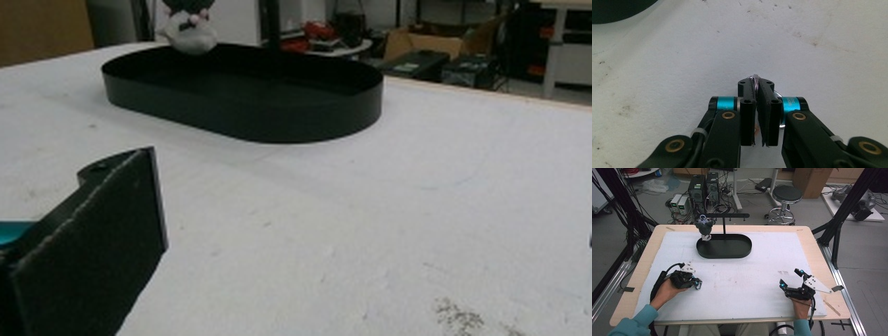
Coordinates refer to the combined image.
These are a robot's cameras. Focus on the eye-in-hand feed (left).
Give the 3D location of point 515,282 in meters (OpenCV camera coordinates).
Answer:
(0.095, 0.050, 0.191)

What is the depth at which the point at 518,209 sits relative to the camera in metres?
0.241

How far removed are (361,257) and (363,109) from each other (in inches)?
6.24

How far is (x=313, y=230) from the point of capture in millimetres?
236

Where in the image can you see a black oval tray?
[305,109]

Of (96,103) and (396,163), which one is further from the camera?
(96,103)

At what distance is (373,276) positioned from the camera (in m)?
0.201

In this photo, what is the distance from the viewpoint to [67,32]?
1.592 meters

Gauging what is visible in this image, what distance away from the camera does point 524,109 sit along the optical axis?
379 mm

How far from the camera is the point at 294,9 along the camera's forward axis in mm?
2861

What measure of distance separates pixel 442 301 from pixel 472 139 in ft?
0.588

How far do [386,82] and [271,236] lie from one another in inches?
11.38

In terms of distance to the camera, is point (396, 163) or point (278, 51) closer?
point (396, 163)

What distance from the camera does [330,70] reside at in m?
0.452

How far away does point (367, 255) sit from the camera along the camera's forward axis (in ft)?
0.704

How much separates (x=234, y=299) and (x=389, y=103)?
0.879ft

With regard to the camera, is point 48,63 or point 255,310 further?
point 48,63

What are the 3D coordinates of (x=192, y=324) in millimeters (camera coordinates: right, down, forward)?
(-40, 61, 183)
